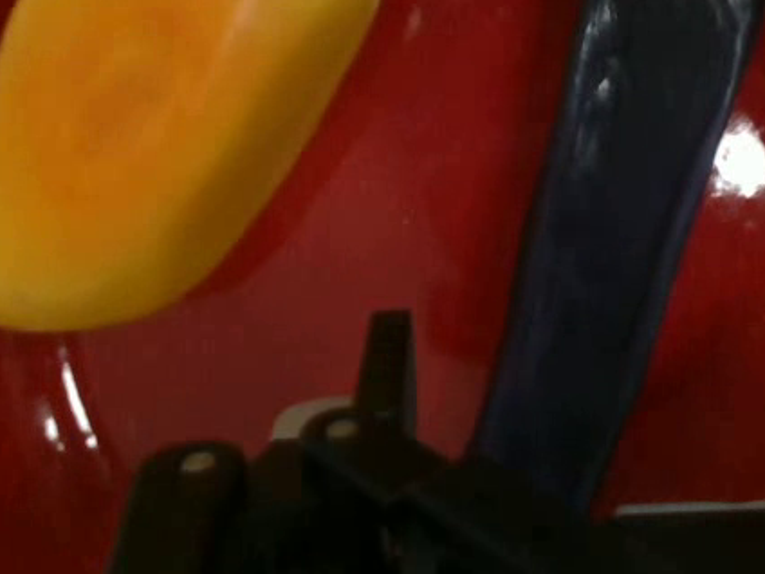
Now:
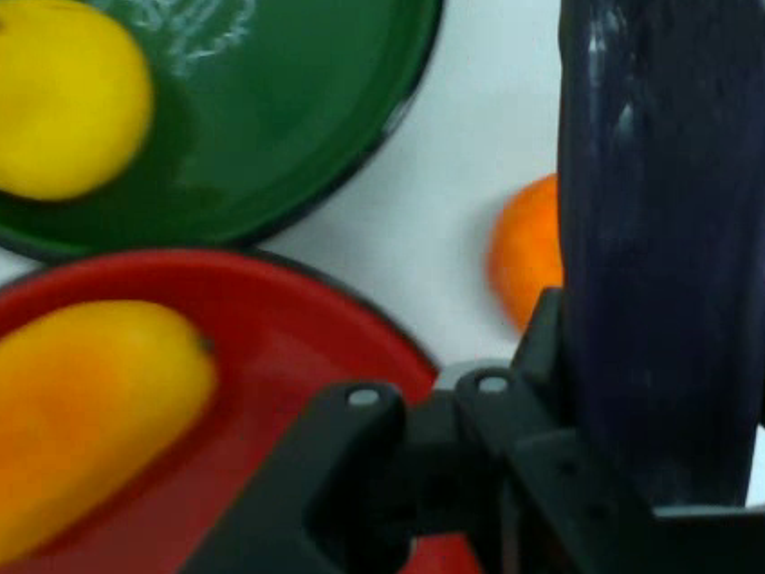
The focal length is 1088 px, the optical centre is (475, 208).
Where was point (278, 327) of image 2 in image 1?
out of view
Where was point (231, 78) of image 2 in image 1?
out of view
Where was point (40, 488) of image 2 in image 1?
[190, 154]
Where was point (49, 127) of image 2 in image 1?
out of view
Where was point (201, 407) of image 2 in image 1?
out of view
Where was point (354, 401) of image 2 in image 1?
on the gripper
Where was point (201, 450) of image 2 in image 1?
[395, 60]
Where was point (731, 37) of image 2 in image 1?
moved
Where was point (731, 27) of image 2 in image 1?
moved
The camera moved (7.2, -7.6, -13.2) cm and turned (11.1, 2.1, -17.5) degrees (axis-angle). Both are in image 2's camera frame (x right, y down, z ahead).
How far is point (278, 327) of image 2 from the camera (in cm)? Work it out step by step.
In image 1: out of view, so can't triangulate
Depth by eye: about 37.6 cm
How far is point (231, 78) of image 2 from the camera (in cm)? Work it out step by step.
In image 1: out of view, so can't triangulate
Depth by eye: about 38.7 cm
